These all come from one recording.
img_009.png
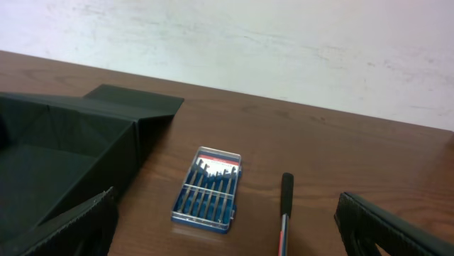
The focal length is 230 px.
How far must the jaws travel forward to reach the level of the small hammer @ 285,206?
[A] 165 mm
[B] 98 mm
[A]
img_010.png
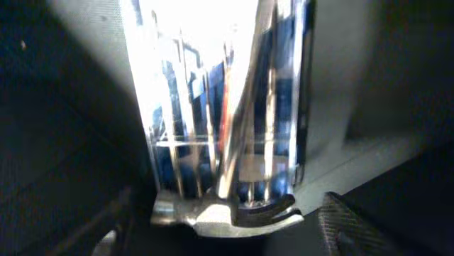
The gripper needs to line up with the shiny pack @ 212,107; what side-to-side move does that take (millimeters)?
Left: 6 mm.
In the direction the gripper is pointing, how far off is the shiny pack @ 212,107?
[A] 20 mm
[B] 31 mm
[B]
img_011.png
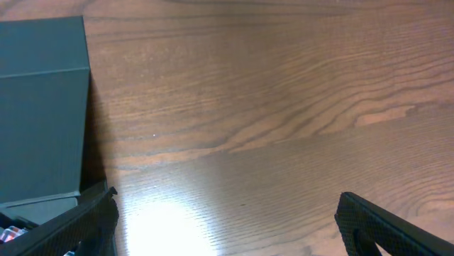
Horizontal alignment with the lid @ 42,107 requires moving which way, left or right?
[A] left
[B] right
[A]
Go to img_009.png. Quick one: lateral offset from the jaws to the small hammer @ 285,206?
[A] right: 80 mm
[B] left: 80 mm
[A]
